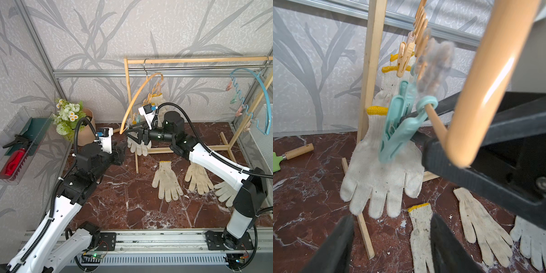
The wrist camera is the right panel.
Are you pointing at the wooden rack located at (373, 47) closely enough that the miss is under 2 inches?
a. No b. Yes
a
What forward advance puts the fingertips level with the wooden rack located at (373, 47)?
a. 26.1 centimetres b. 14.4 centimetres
b
